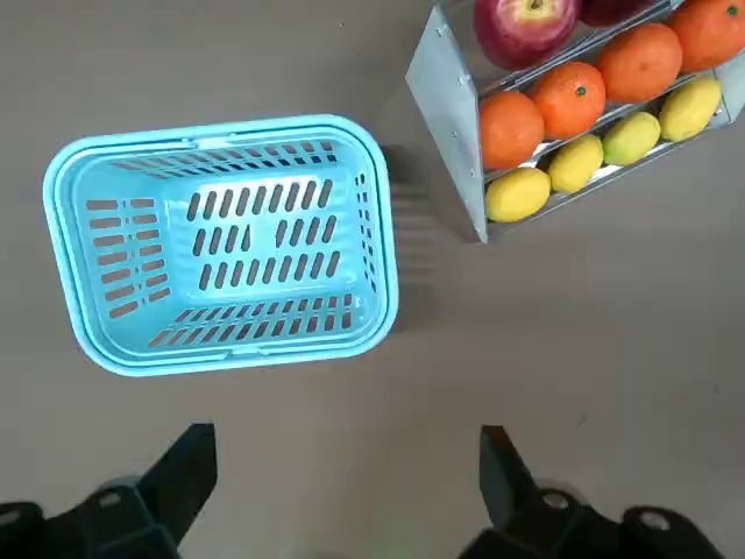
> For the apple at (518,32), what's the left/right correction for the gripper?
Estimate: 4.4 in to the right.
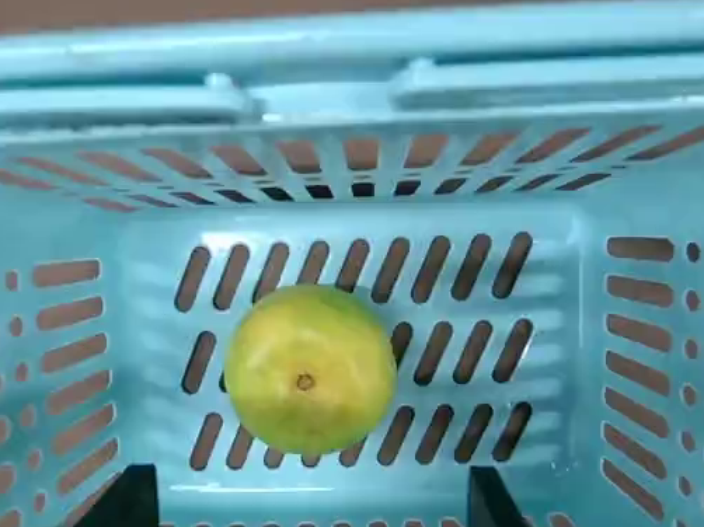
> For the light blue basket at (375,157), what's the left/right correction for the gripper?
Estimate: 0.7 in to the right.
